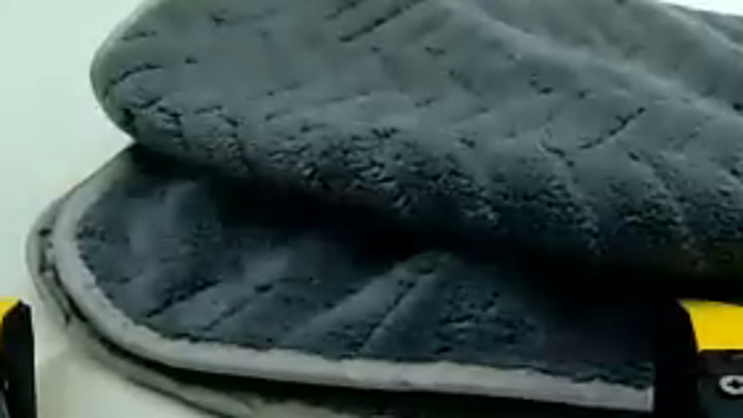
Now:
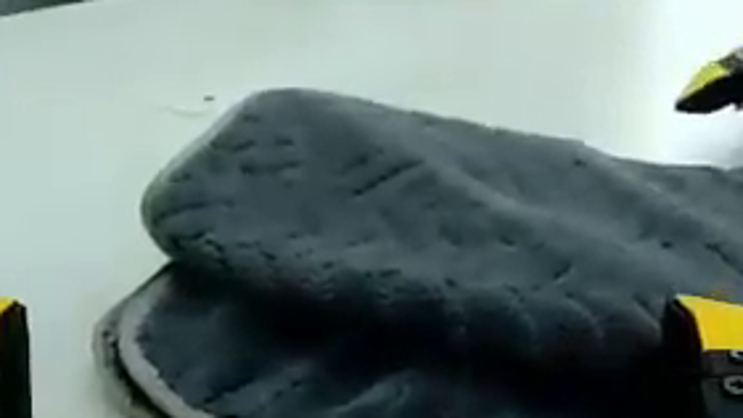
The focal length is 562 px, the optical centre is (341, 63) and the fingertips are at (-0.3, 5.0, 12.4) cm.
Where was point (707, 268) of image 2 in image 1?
out of view
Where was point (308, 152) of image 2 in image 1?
out of view
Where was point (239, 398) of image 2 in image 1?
[191, 309]
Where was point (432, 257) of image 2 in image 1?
[442, 111]
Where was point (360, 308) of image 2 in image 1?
[346, 183]
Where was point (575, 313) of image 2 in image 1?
[641, 179]
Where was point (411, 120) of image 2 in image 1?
out of view
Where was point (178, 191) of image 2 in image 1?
[130, 51]
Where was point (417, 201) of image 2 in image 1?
[423, 45]
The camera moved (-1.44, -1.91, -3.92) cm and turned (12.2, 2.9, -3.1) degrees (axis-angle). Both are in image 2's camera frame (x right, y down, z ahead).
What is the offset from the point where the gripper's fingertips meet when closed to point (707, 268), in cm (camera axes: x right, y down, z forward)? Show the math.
Match in image 1: out of view, so can't triangulate
Depth ≈ 15.7 cm
Right of the camera ≈ 12.8 cm
Down from the camera ≈ 7.2 cm
From the fingertips = (right, down, depth) − fingertips = (12.8, 7.2, 15.7) − (-0.3, 5.0, 12.4) = (13.1, 2.2, 3.3) cm
Between the fingers? no
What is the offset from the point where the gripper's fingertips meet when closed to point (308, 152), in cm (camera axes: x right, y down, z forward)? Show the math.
Match in image 1: out of view, so can't triangulate
Depth ≈ 21.5 cm
Right of the camera = (x − centre x) × depth ÷ focal length = (308 − 341) × 21.5 ÷ 562 = -1.3 cm
Down from the camera = (y − centre y) × depth ÷ focal length = (152 − 63) × 21.5 ÷ 562 = 3.4 cm
From the fingertips = (right, down, depth) − fingertips = (-1.3, 3.4, 21.5) − (-0.3, 5.0, 12.4) = (-1.0, -1.6, 9.1) cm
Between the fingers? no
